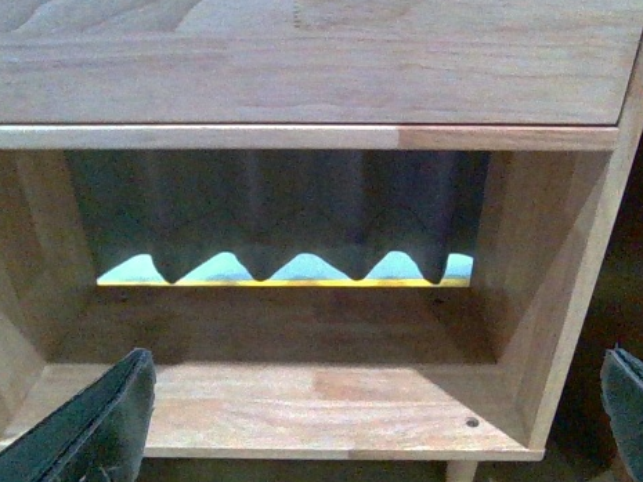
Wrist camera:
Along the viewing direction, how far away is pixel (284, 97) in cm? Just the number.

36.4

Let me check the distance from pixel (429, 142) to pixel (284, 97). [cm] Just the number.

10.3

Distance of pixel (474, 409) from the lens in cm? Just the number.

61.0

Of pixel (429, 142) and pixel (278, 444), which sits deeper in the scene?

pixel (278, 444)

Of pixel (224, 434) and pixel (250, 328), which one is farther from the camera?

pixel (250, 328)

